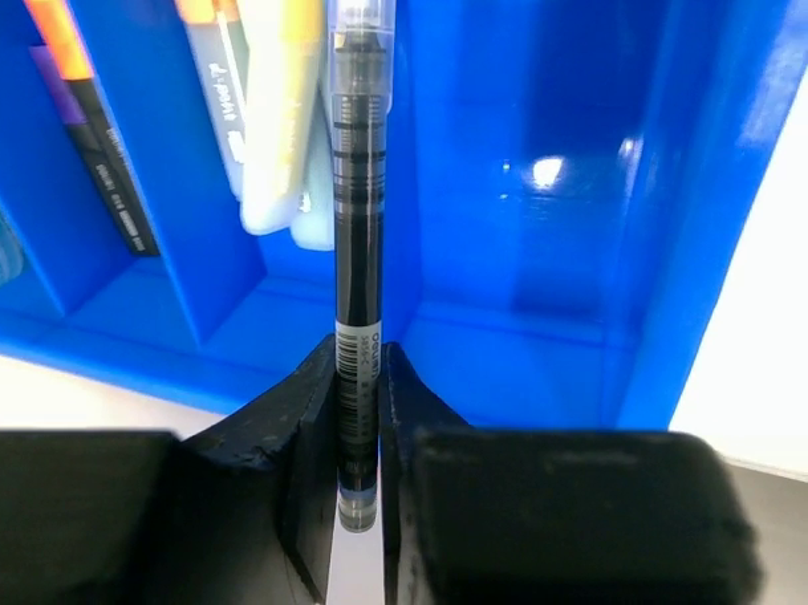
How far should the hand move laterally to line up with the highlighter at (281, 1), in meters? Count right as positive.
-0.023
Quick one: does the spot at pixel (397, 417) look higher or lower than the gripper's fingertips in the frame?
lower
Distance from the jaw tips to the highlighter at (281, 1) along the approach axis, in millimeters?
70
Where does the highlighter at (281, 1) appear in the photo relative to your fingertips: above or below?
above
